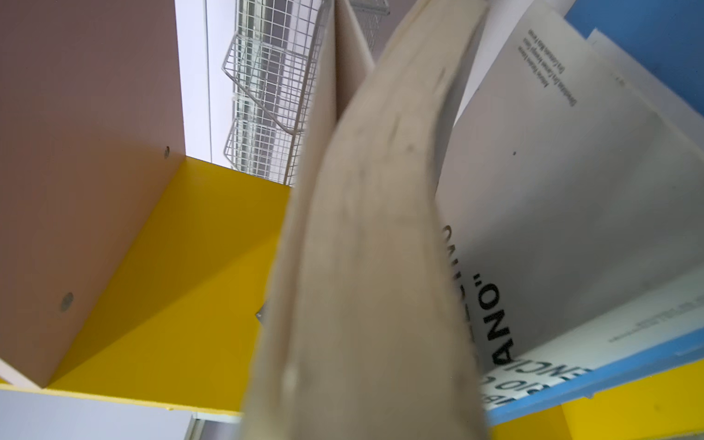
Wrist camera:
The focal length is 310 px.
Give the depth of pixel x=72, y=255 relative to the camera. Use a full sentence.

Measured from the camera, pixel x=72, y=255 is 177 mm away.

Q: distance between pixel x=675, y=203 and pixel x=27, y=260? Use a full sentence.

The distance of pixel x=675, y=203 from pixel x=27, y=260 is about 246 mm.

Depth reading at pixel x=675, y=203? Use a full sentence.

Pixel x=675, y=203 lies at roughly 85 mm from the camera.

